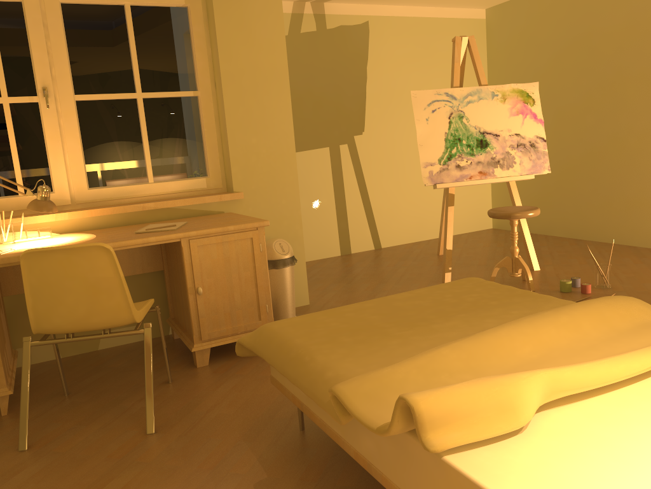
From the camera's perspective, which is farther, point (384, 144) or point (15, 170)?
point (384, 144)

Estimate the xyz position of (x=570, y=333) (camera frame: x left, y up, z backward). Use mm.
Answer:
(-766, -277, -1763)

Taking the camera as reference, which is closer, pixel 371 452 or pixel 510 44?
pixel 371 452

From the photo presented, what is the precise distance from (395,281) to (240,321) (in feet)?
5.68

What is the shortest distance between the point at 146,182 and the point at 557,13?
4153 mm

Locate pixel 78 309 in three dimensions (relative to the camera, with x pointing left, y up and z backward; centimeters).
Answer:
(101, -27, -230)

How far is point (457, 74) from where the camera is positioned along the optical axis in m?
4.31

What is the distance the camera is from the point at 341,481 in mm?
1851

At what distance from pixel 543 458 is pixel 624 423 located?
0.87ft

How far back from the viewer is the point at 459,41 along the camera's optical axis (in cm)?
432

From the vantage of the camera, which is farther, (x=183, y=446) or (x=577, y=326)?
(x=183, y=446)

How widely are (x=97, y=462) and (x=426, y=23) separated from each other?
5.16 metres

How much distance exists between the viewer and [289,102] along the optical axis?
147 inches

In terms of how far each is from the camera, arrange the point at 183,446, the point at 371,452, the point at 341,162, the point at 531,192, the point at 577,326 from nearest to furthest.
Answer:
the point at 371,452 → the point at 577,326 → the point at 183,446 → the point at 341,162 → the point at 531,192

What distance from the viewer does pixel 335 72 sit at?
5.39m

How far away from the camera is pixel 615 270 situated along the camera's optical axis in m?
4.20

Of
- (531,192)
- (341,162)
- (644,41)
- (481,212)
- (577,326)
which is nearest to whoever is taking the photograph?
(577,326)

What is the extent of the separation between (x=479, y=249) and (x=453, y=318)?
3.44 m

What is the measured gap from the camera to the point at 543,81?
18.2ft

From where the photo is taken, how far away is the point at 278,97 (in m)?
3.70

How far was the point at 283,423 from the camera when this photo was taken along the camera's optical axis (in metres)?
2.28

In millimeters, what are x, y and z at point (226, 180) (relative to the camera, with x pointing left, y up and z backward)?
(662, 425, -3748)

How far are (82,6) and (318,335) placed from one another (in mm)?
2526
